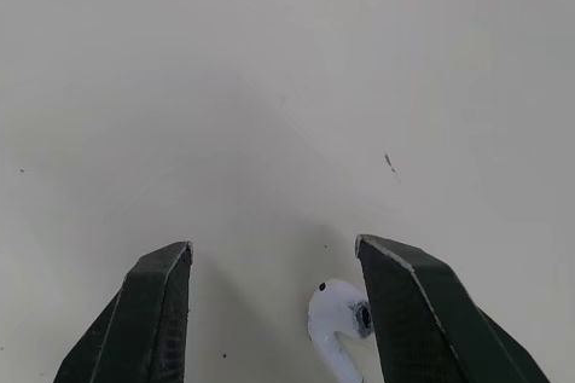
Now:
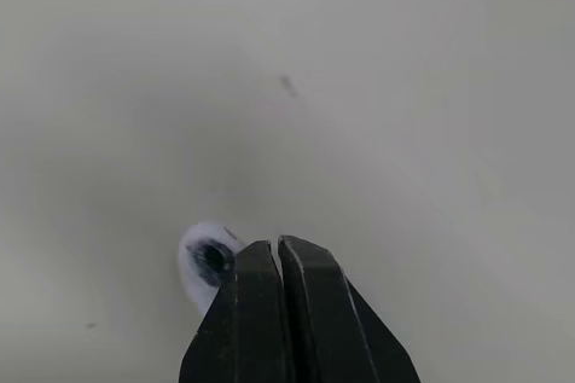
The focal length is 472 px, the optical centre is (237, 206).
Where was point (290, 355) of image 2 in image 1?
on the gripper
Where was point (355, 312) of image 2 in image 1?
on the gripper
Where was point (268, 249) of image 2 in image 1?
on the gripper
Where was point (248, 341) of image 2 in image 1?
on the gripper
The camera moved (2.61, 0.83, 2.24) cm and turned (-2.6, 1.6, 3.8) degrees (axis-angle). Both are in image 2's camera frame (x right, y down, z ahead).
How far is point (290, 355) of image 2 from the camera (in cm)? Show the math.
Match in image 1: it moves with the camera, so can't triangulate
Depth: about 6.4 cm
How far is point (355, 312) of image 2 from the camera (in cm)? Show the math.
Match in image 1: it moves with the camera, so can't triangulate
Depth: about 6.8 cm
